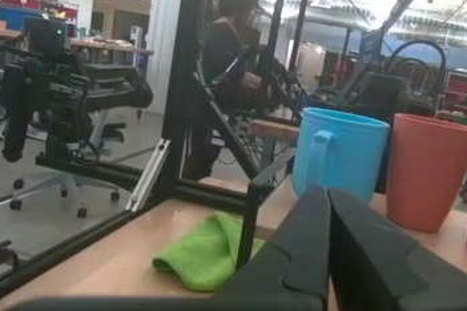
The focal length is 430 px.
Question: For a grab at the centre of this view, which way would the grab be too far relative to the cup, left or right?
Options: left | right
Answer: left

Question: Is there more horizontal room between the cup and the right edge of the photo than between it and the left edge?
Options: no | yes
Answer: no

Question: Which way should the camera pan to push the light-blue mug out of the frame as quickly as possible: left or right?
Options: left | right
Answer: left

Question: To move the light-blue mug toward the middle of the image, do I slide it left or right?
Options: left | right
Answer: left

